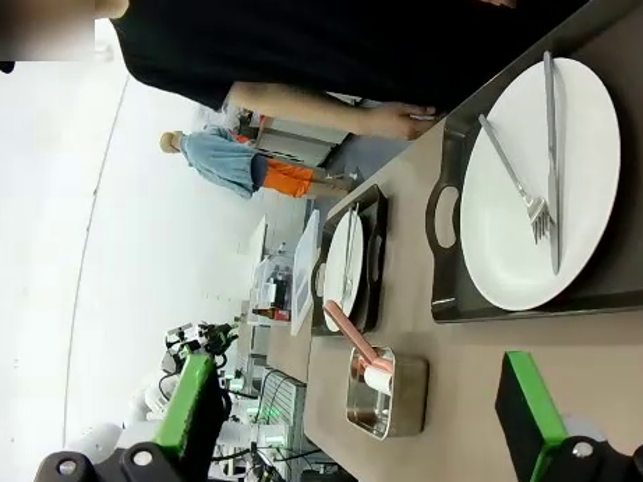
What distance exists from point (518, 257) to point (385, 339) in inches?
14.54

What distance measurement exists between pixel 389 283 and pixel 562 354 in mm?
443

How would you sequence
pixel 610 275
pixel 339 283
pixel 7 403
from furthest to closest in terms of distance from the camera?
pixel 7 403 → pixel 339 283 → pixel 610 275

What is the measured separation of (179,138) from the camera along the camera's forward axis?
4677mm

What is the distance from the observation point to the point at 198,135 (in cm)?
436.2

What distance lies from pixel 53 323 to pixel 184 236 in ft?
5.016

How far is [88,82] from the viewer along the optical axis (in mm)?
4534

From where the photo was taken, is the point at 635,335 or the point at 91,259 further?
the point at 91,259

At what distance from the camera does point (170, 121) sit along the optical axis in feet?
16.092

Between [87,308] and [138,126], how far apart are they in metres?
1.831

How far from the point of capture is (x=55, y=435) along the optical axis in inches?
158.29

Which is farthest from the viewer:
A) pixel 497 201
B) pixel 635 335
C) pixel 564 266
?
pixel 497 201

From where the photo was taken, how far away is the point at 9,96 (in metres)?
4.150

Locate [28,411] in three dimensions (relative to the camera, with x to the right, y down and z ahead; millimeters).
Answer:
(-2726, 1561, 3949)

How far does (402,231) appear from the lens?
0.827m

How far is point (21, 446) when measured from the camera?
3.865 meters

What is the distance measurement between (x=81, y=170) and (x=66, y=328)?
1.467 metres

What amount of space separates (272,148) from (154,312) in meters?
2.158

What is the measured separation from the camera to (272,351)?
2.991 meters

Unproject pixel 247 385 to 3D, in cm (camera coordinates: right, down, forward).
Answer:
(-61.0, 116.2, 396.3)

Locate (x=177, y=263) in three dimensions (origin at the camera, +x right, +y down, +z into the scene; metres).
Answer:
(-1.382, 0.222, 4.735)

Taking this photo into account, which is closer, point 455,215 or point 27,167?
point 455,215

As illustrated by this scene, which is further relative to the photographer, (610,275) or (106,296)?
(106,296)
